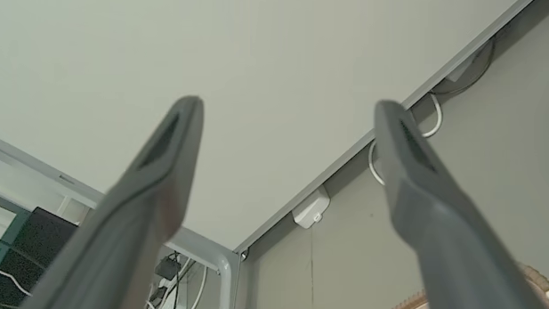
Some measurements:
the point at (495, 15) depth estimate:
71.3 cm
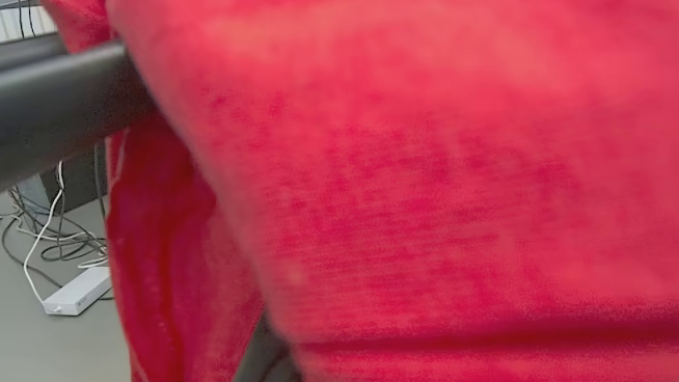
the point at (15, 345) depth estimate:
106.6 cm
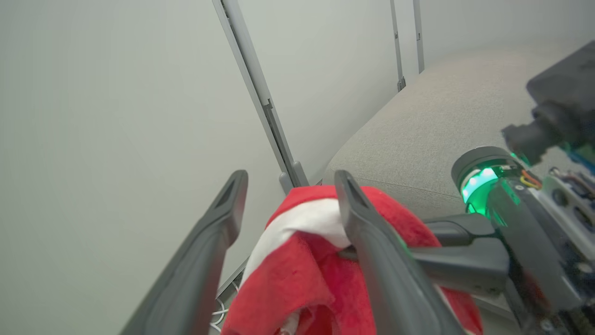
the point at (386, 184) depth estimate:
46.8 cm
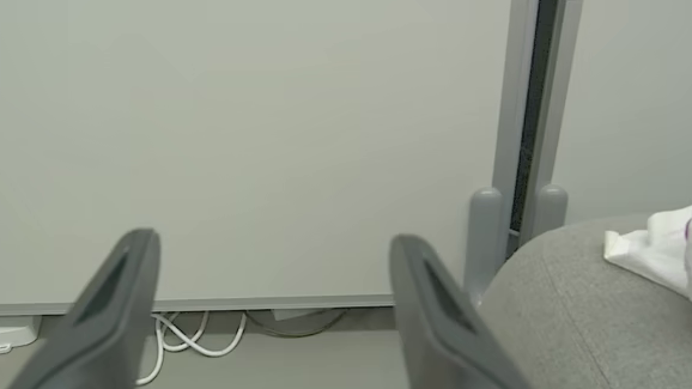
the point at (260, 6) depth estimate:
65.9 cm
